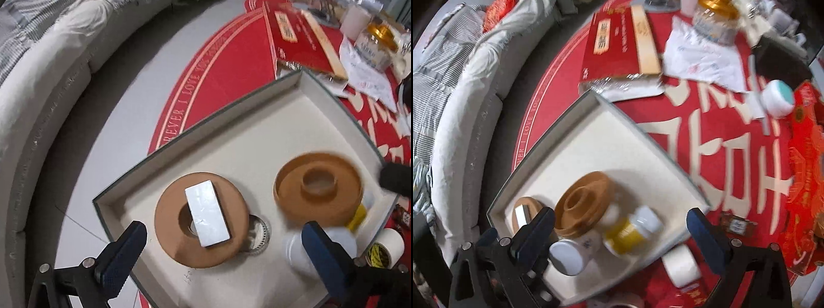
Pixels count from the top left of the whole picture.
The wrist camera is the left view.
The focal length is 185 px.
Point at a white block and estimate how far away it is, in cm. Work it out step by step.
Position in the image: (207, 213)
Endpoints: (196, 184), (216, 243)
Span in the image = √((216 − 196)² + (243 − 184)²) = 62 px
Real span ≈ 4.9 cm
Distance = focal length × real span ÷ span in the image = 185 × 4.9 ÷ 62 = 14.6 cm
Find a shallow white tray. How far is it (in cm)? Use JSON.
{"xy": [258, 133], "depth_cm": 20.1}
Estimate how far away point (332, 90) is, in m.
0.229
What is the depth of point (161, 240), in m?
0.146
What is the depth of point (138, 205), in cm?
17.4
